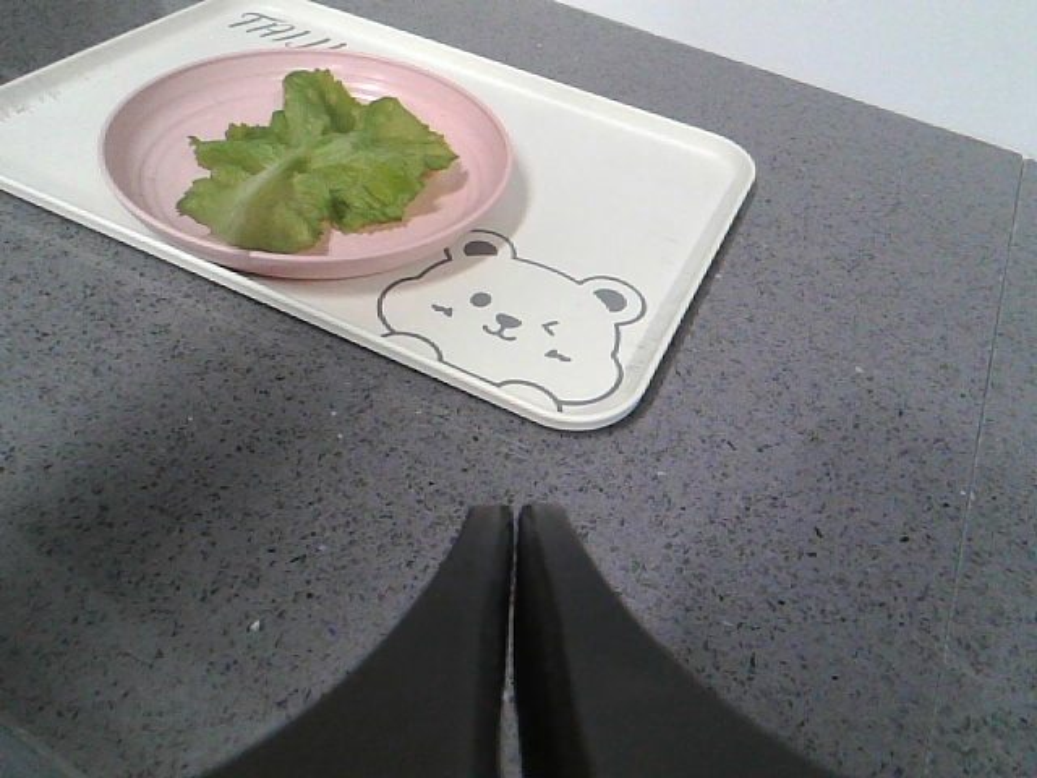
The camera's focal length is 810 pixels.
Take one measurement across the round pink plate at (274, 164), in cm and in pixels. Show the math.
Actual size ≈ 19.6 cm
Edges: (102, 164), (511, 164)
Size in the image = 511 − 102 = 409 px
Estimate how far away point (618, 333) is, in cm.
38.2
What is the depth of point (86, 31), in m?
0.527
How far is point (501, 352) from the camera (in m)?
0.362
